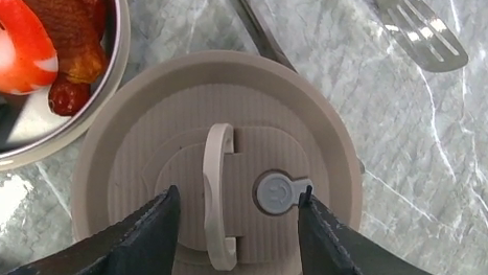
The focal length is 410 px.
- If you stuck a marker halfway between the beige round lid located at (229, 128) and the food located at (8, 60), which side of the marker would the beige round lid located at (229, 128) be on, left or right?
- Right
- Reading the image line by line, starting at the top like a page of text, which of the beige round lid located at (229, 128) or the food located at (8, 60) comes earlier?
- The food
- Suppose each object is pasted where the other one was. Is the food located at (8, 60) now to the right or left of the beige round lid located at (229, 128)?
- Right
